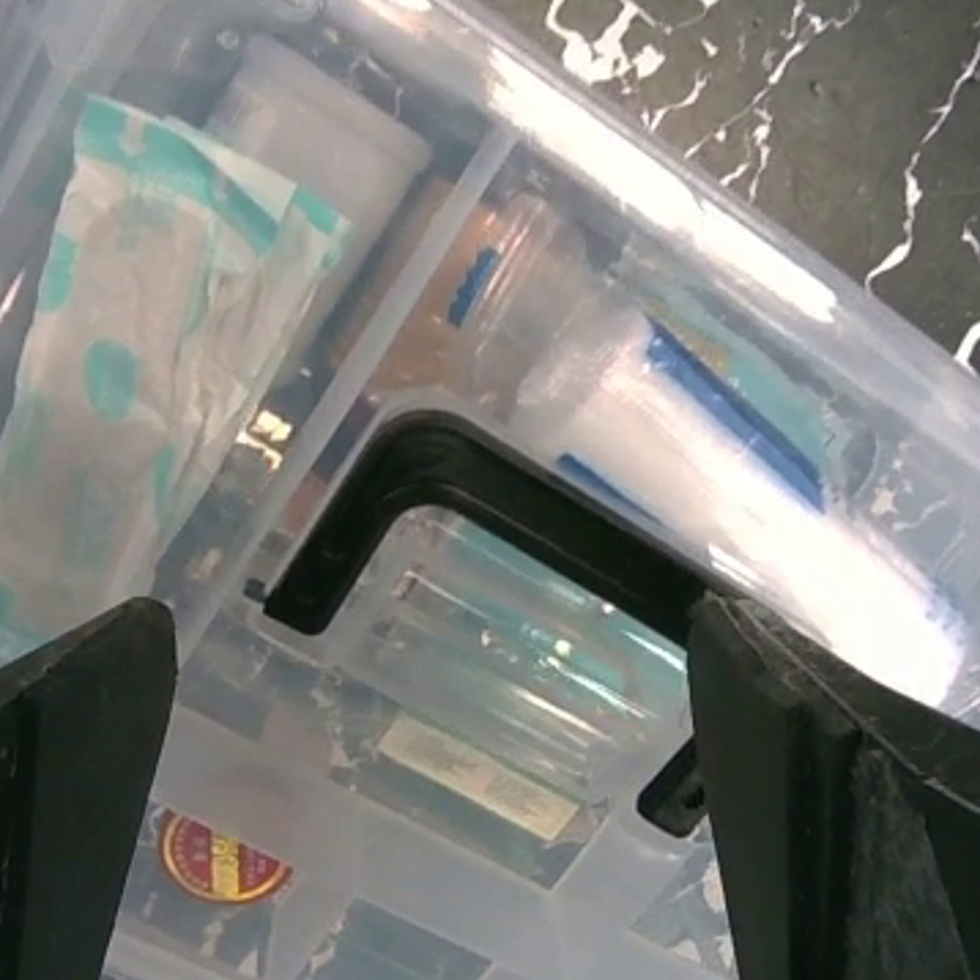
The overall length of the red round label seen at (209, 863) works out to 2.1 centimeters.
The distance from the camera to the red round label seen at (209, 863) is 18.0 centimeters.
